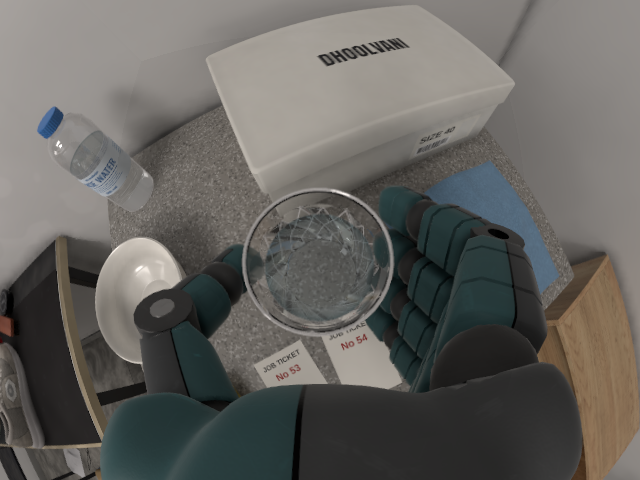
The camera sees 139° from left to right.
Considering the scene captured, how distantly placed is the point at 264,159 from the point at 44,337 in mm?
625

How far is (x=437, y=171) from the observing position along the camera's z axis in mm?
315

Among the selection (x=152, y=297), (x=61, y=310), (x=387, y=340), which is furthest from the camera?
(x=61, y=310)

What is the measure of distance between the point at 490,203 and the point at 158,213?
450 mm

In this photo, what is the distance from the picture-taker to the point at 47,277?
35.3cm

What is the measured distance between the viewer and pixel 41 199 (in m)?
0.287

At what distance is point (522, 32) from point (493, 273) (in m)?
0.834

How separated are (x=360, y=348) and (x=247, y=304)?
131 millimetres

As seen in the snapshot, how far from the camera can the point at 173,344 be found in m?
0.085

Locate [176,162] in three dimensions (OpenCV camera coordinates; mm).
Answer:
(-212, -115, 340)

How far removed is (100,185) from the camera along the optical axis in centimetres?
24.0

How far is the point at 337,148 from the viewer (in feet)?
0.680

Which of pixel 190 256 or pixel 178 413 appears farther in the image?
pixel 190 256

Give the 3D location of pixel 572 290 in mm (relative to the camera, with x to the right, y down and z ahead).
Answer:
(663, 133, 459)

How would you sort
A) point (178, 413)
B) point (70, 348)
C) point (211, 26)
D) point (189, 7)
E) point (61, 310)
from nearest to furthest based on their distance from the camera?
1. point (178, 413)
2. point (189, 7)
3. point (211, 26)
4. point (70, 348)
5. point (61, 310)

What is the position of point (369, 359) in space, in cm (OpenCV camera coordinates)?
(5.2, 12.6, 25.6)

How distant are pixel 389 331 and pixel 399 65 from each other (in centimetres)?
24.7

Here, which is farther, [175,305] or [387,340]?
[387,340]

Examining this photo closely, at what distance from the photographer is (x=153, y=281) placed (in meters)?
0.284

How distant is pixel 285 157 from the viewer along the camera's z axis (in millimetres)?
190

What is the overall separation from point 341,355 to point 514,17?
846 millimetres

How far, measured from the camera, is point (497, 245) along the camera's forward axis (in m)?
0.077

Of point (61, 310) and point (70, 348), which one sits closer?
point (70, 348)
